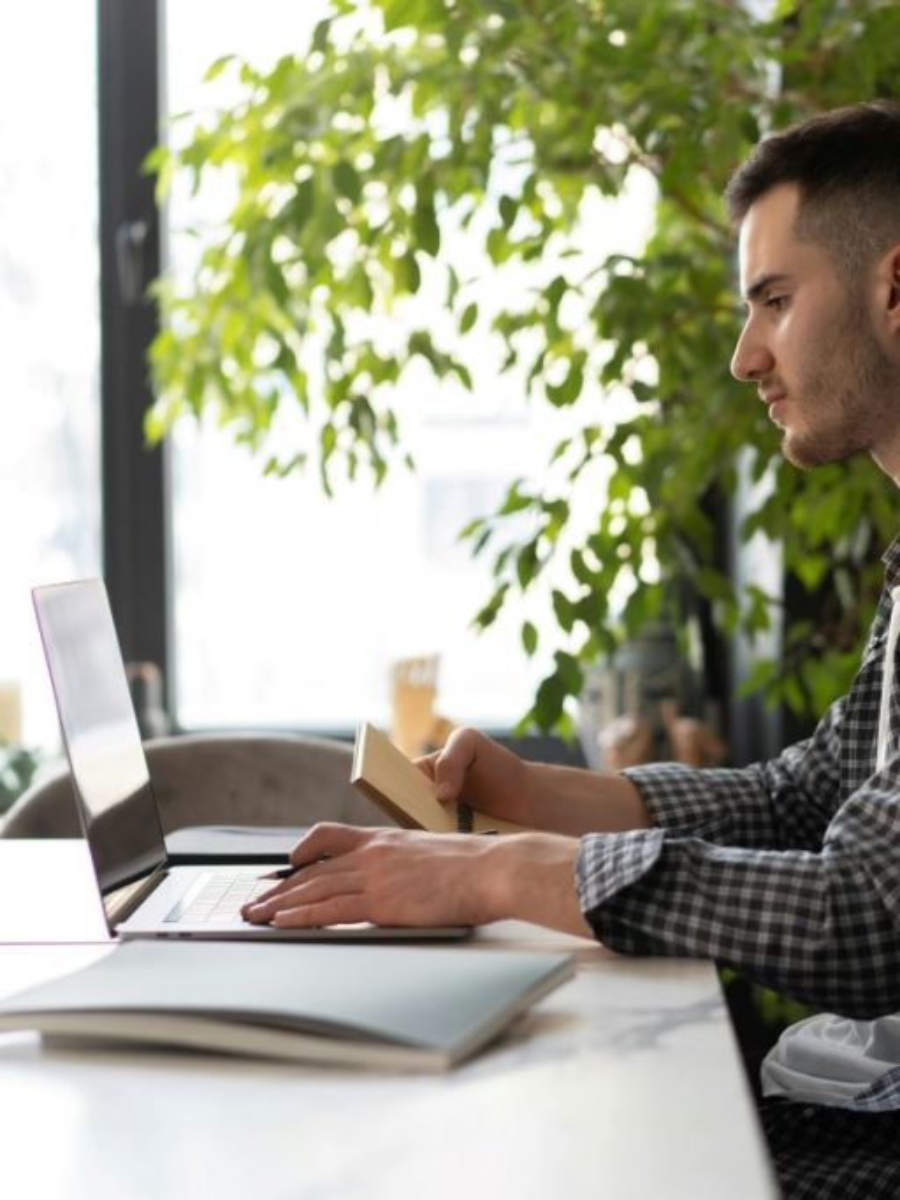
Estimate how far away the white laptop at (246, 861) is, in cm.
149.1
